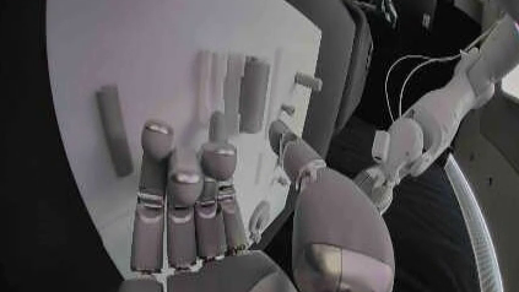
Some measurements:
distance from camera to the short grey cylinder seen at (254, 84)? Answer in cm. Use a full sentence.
The distance between the lens and the short grey cylinder seen at (254, 84) is 14.8 cm.
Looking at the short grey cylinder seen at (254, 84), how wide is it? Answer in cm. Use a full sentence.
The real-world width of the short grey cylinder seen at (254, 84) is close to 2.4 cm.
